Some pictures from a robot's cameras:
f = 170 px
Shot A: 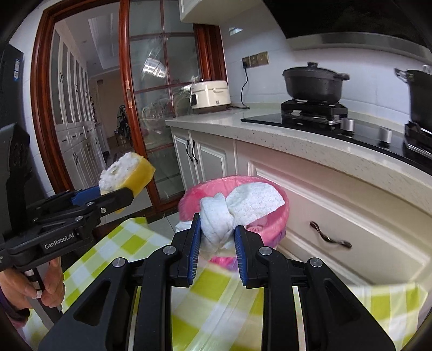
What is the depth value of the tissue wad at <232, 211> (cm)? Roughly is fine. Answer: 11 centimetres, roughly.
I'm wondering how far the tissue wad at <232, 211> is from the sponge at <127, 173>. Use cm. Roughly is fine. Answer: I get 11 centimetres.
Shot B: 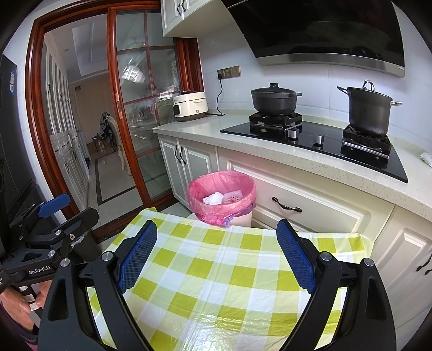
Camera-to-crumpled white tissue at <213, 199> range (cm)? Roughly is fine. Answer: Roughly 62 centimetres from the viewpoint.
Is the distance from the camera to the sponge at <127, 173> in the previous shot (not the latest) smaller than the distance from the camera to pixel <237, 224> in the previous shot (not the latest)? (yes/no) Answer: No
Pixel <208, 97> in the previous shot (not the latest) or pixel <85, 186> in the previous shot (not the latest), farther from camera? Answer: Looks like pixel <85, 186> in the previous shot (not the latest).
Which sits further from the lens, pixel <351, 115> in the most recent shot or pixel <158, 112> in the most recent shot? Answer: That's pixel <158, 112> in the most recent shot.
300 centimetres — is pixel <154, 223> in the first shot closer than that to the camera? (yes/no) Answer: Yes
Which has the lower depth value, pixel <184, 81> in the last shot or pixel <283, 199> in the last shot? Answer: The closer one is pixel <283, 199> in the last shot.
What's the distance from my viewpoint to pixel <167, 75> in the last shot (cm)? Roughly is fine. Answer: Somewhere near 132 centimetres.
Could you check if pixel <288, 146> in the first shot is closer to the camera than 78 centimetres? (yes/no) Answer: Yes
